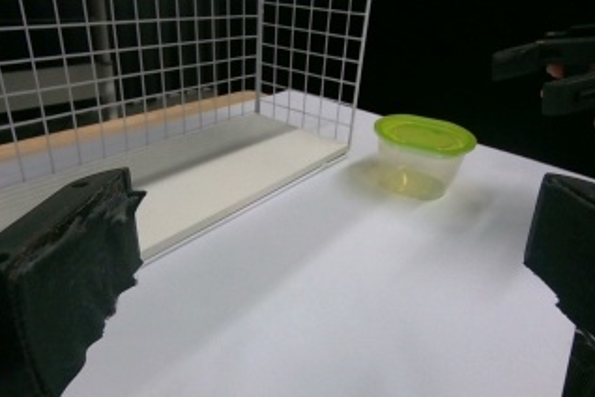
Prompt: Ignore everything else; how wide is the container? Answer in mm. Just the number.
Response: 77

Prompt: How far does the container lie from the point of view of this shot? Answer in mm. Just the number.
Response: 376

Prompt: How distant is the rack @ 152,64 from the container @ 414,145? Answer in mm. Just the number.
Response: 359

